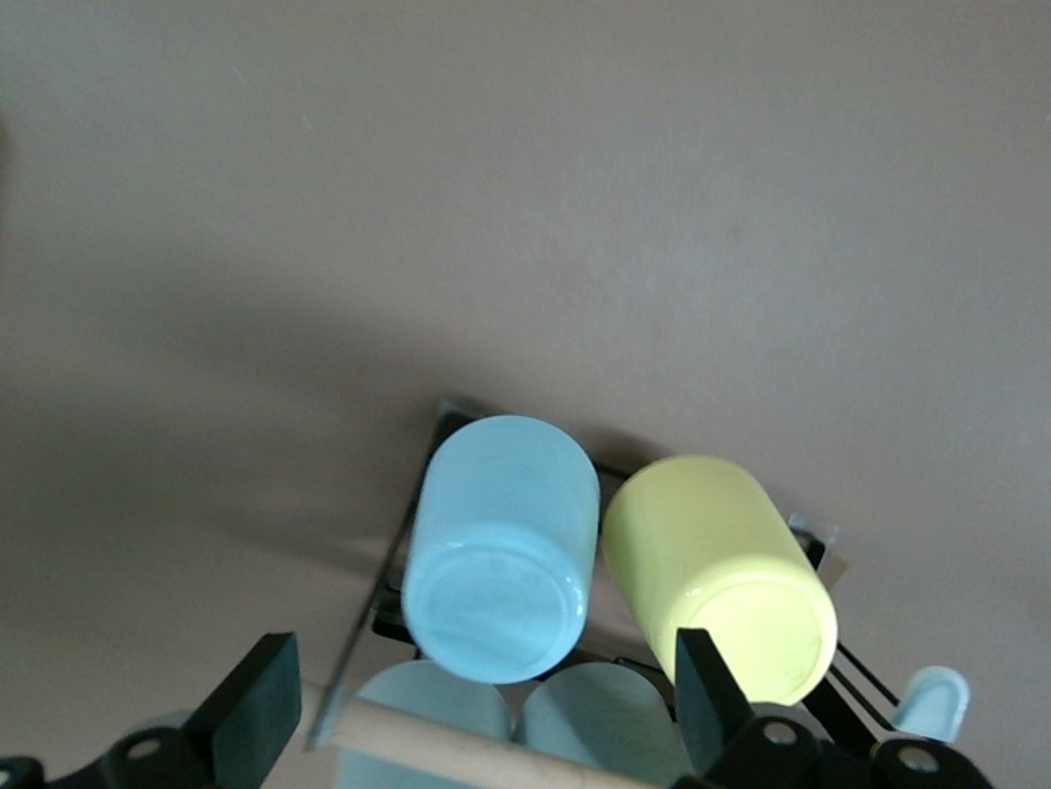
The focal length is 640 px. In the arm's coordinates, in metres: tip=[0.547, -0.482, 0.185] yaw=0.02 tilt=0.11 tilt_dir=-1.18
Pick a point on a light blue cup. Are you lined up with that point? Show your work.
Light blue cup: pixel (500, 566)
Where the gripper would land: (492, 585)
Gap right in the image ≈ 0.002 m
Gap up in the image ≈ 0.006 m
Image right, in the arm's axes = (cos(yaw), sin(yaw)) = (cos(0.02), sin(0.02)) = (1.000, 0.020)
Image up, in the arm's axes = (-sin(yaw), cos(yaw)) = (-0.020, 1.000)
Move = gap right × image right + gap up × image up = 0.002 × (1.000, 0.020) + 0.006 × (-0.020, 1.000) = (0.002, 0.006) m
Goal = tip + move = (0.547, -0.482) + (0.002, 0.006) = (0.549, -0.476) m
Length of the move = √(0.002² + 0.006²) = 0.006 m
Lined up (within 0.02 m)? 0.006 < 0.02, so yes
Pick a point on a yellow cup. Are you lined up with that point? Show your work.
Yellow cup: pixel (725, 566)
Where the gripper would land: (492, 585)
Gap right in the image ≈ 0.072 m
Gap up in the image ≈ 0.003 m
Image right, in the arm's axes = (cos(yaw), sin(yaw)) = (cos(0.02), sin(0.02)) = (1.000, 0.020)
Image up, in the arm's axes = (-sin(yaw), cos(yaw)) = (-0.020, 1.000)
Move = gap right × image right + gap up × image up = 0.072 × (1.000, 0.020) + 0.003 × (-0.020, 1.000) = (0.072, 0.004) m
Goal = tip + move = (0.547, -0.482) + (0.072, 0.004) = (0.619, -0.478) m
Length of the move = √(0.072² + 0.004²) = 0.072 m
Lined up (within 0.02 m)? 0.072 ≥ 0.02, so no
